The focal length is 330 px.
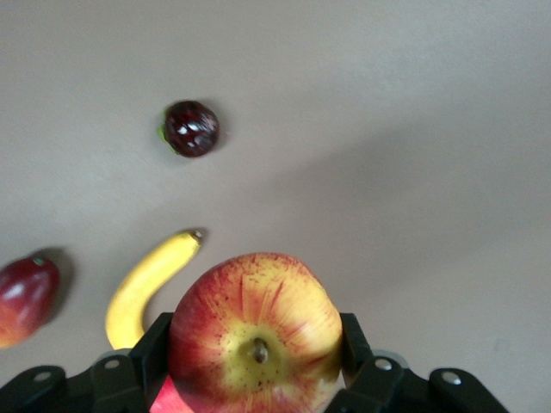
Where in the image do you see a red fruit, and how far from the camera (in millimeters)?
(27, 298), 362 millimeters

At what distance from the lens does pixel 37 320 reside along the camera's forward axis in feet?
1.247

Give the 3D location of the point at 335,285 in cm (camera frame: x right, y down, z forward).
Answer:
(7.8, 10.2, 45.3)

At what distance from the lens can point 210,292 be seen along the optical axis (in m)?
0.128

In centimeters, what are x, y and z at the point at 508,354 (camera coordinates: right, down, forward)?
(35.5, 22.3, 51.0)

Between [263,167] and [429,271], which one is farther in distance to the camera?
[429,271]

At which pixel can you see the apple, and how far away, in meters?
(256, 338), 0.123 meters

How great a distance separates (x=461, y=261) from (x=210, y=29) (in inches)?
17.37

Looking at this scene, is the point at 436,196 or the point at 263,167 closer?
the point at 263,167

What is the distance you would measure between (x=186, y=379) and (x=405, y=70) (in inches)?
16.07

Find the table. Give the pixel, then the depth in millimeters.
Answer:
[387, 130], 414 millimeters

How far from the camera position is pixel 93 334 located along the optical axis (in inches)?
16.98

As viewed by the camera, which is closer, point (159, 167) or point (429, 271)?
point (159, 167)

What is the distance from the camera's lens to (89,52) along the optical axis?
1.182ft

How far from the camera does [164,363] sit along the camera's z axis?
13.8cm

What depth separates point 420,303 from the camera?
0.473 metres

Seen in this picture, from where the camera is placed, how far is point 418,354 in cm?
49.2

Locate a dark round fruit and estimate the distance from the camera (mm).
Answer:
[190,127], 340 mm

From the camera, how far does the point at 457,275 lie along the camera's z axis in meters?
0.470

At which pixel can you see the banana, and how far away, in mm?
(146, 285), 389 mm

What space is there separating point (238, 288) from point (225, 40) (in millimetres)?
333

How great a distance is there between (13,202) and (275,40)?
0.356 meters
